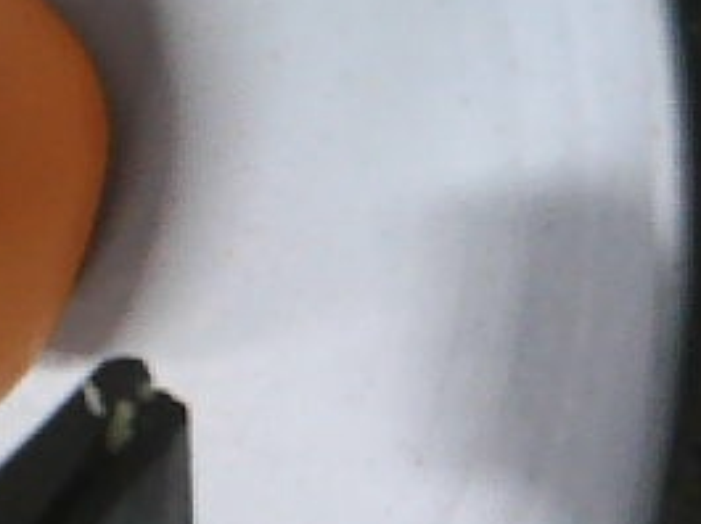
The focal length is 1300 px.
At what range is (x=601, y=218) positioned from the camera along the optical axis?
133 millimetres

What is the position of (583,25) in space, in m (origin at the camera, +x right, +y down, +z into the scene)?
(0.024, -0.024, 0.131)

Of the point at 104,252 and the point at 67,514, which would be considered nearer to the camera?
the point at 67,514

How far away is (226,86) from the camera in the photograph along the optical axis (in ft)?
0.58

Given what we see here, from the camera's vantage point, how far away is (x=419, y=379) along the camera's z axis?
0.535ft

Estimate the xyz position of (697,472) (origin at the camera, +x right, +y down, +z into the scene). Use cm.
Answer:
(3.8, 2.3, 14.7)

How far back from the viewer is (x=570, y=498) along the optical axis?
0.449 feet

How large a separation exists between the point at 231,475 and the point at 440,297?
1.76 inches

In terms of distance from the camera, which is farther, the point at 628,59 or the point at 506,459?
the point at 506,459

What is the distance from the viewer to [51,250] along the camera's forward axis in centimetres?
17.2

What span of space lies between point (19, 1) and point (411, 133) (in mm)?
57

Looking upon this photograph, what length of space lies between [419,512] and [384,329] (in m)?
0.02

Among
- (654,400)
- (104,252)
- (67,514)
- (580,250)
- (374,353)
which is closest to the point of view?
(67,514)

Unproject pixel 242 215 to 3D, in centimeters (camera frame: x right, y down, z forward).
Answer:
(-1.5, -0.6, 17.9)

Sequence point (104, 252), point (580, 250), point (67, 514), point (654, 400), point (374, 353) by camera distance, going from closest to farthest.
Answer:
1. point (67, 514)
2. point (654, 400)
3. point (580, 250)
4. point (374, 353)
5. point (104, 252)

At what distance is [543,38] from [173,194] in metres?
0.07

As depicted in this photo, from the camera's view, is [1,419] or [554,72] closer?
[554,72]

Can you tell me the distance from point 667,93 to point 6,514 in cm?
6.2

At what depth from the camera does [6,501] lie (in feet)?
0.30

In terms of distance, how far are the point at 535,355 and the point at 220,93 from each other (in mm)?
60

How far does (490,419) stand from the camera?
0.15 metres

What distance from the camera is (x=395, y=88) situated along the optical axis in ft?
0.52

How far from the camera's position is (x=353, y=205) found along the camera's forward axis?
167mm
